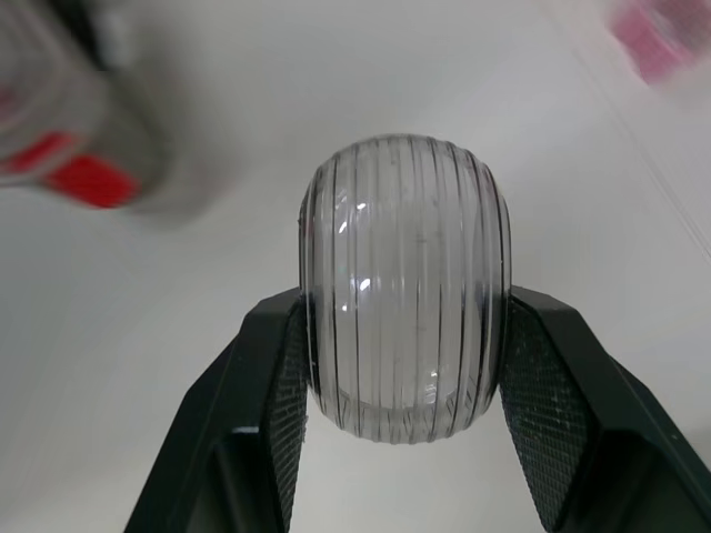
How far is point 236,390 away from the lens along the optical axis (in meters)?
0.063

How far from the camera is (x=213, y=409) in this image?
0.062 m

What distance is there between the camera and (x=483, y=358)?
0.086m

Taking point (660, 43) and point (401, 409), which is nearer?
point (401, 409)

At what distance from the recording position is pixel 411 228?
8.2 cm

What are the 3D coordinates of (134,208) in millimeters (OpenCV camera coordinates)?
(-100, -27, 194)

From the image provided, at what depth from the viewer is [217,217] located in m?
0.188

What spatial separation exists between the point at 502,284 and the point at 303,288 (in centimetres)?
4.0

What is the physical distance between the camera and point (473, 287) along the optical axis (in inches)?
3.26

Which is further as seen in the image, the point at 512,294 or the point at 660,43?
the point at 660,43

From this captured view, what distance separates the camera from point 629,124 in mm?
178

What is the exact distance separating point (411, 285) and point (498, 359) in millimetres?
25

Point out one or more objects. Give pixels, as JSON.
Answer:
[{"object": "clear ribbed lid", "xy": [404, 289]}]

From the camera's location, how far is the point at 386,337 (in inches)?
3.27

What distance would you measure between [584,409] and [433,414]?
0.110ft

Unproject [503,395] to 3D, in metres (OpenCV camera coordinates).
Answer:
(0.031, 0.027, 0.092)

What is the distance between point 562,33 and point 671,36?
0.043 meters
